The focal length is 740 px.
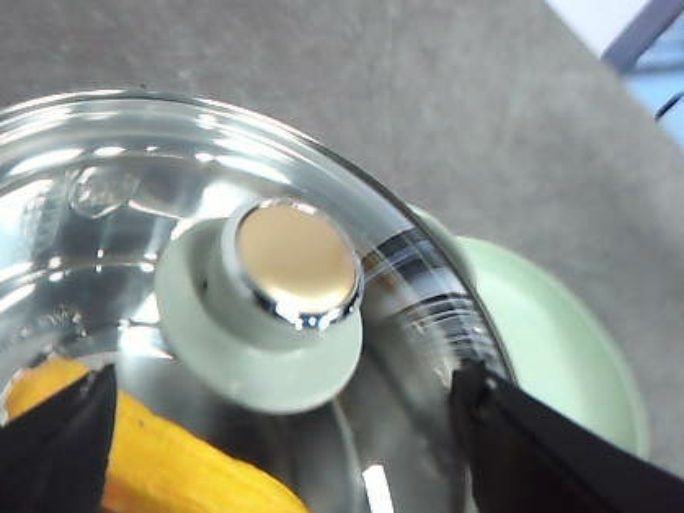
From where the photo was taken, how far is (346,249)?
232 mm

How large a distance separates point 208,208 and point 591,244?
0.431 meters

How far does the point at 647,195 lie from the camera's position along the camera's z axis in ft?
2.479

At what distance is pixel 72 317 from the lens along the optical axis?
30.2 cm

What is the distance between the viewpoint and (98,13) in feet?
1.767

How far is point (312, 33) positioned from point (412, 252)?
37.8 centimetres

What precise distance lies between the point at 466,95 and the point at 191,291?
1.768 feet

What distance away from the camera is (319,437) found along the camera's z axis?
33.9cm

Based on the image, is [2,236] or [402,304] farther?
[402,304]

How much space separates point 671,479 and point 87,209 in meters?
0.257

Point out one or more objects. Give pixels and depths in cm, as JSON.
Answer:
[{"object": "corn", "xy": [185, 482], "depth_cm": 26.0}]

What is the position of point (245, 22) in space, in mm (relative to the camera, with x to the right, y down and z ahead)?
(-81, -199, 619)

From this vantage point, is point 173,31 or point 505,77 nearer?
point 173,31

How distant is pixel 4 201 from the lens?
0.269 meters

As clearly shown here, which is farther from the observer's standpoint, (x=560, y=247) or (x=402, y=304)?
(x=560, y=247)

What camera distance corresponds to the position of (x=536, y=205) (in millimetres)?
656

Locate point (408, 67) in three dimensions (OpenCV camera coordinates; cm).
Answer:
(6.2, -17.7, 69.5)

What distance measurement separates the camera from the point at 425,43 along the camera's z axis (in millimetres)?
738
